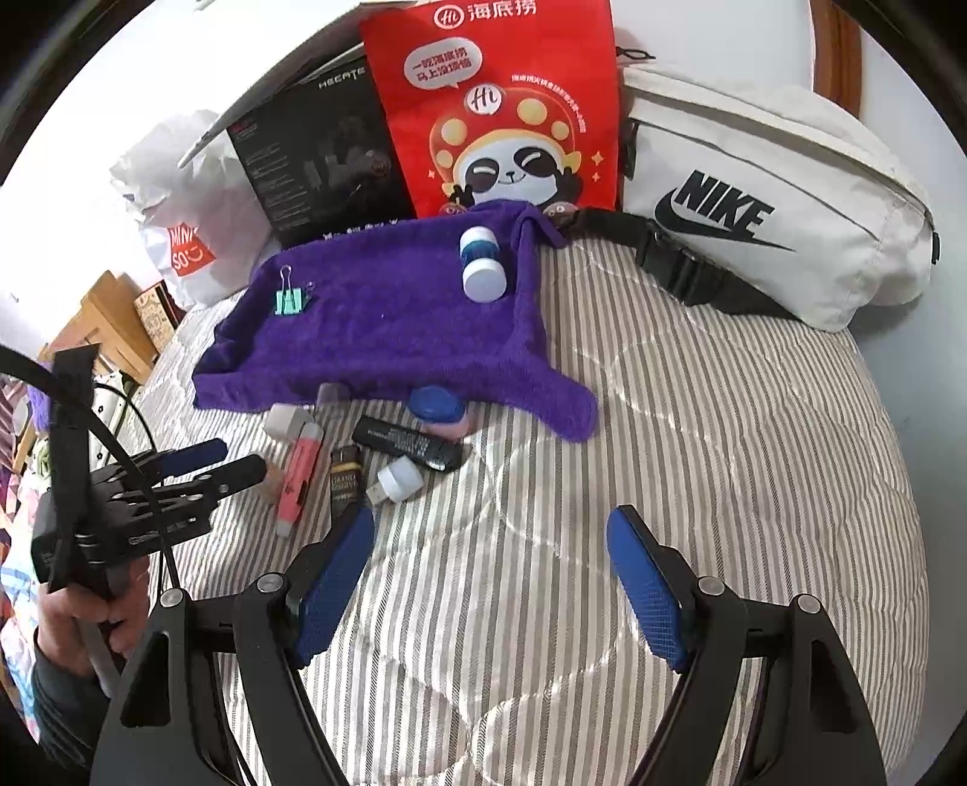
narrower than 0.7 inches, the small white cap seen at (485, 282)? nope
Give me the depth of the small white cap seen at (485, 282). The small white cap seen at (485, 282) sits about 11.4 inches away.
Kindly provide the distance between the small white cap seen at (485, 282) and the purple towel seen at (391, 323). Looks like 3.6 inches.
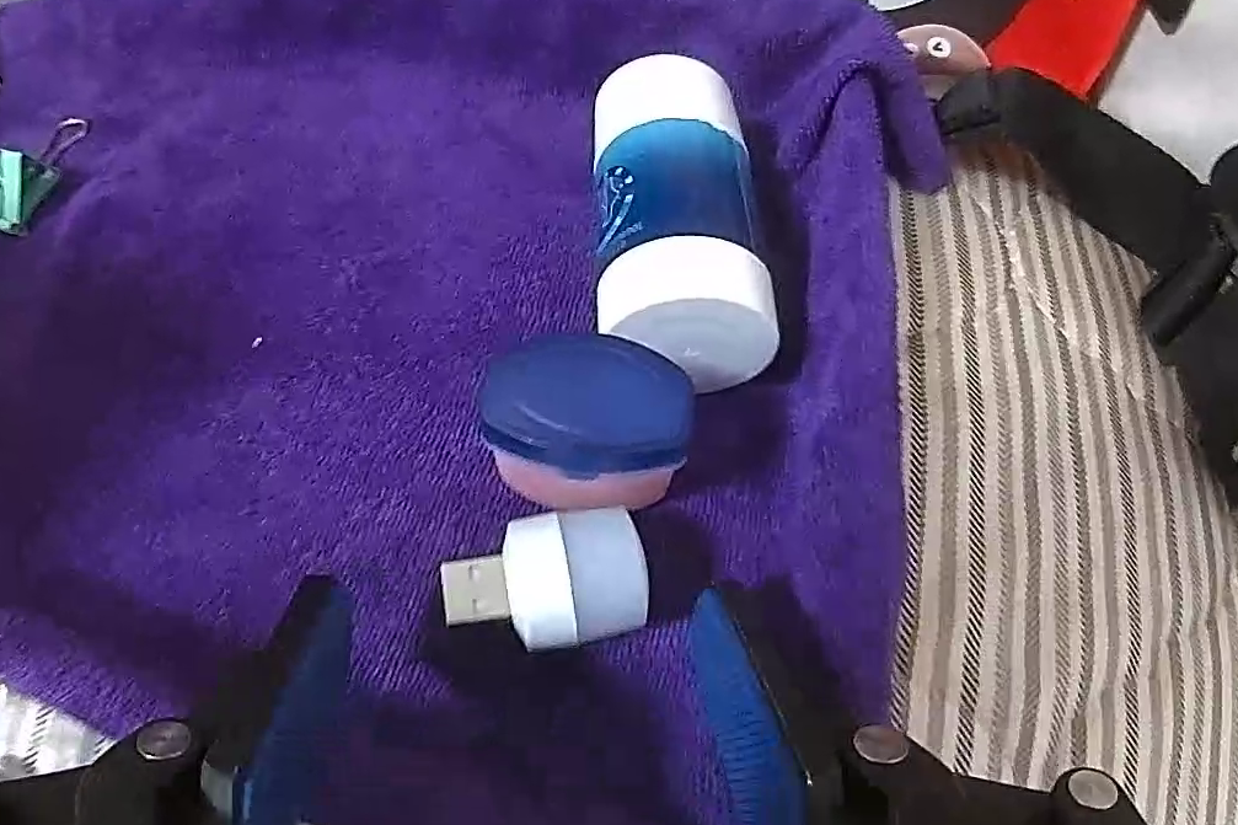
narrower than 0.5 inches, the blue lid? nope
Give me the depth of the purple towel seen at (189, 395). The purple towel seen at (189, 395) sits about 6.6 inches away.
Kindly provide the distance between the blue lid seen at (585, 406) and the purple towel seen at (189, 395). Looks like 3.9 inches.
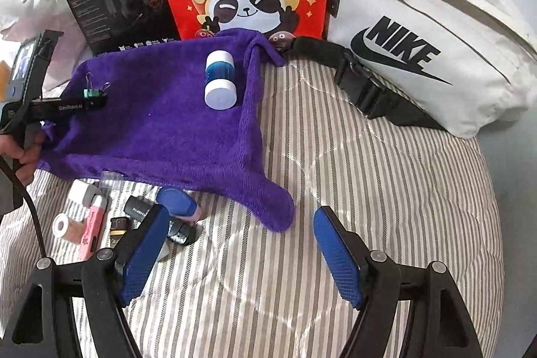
Give me the depth of the small white cap seen at (221, 91). The small white cap seen at (221, 91) sits about 9.5 inches away.
